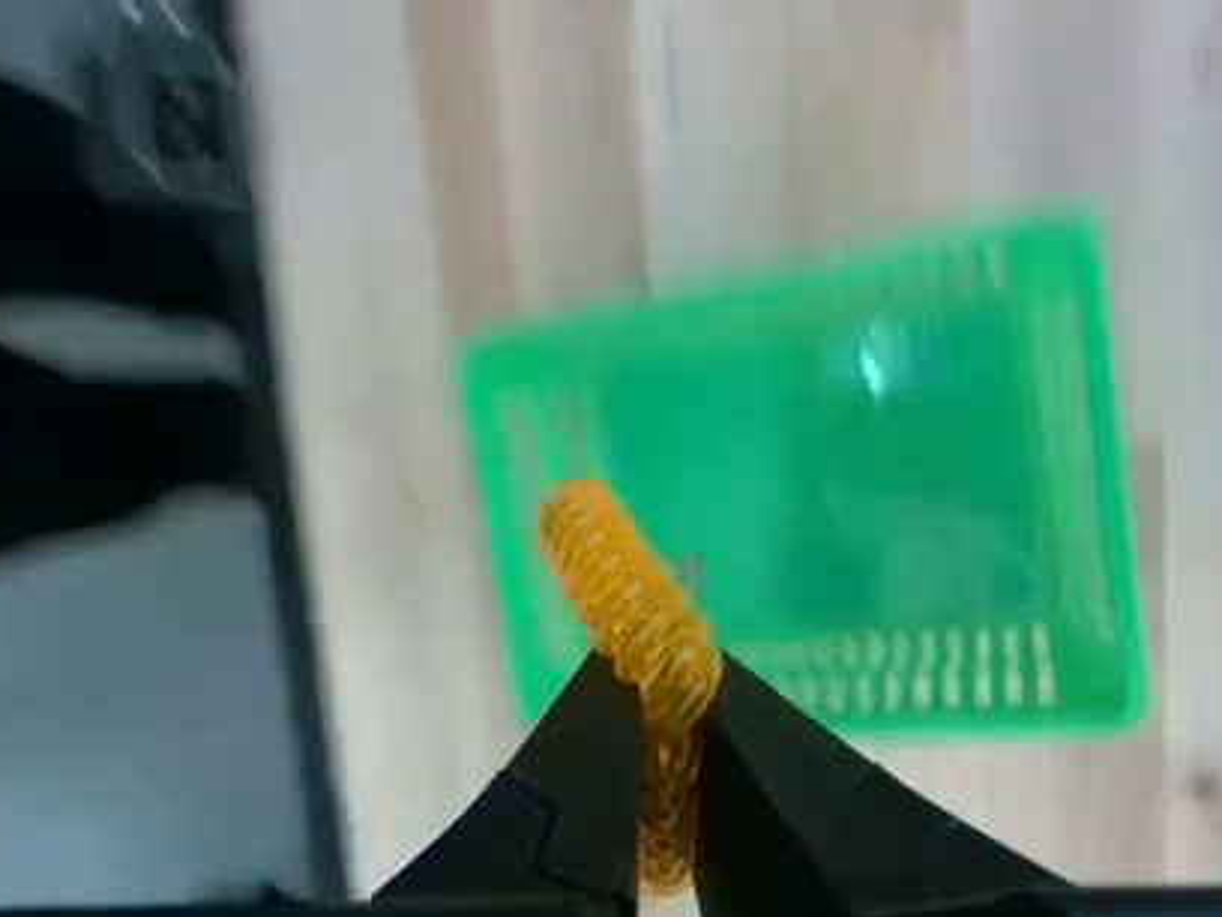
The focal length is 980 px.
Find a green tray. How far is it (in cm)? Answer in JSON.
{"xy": [843, 418], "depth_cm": 27.1}
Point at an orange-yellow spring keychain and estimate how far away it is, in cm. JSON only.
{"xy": [630, 600], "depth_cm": 10.0}
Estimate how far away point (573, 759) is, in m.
0.08
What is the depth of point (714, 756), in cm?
8.4
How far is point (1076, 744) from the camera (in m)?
0.27
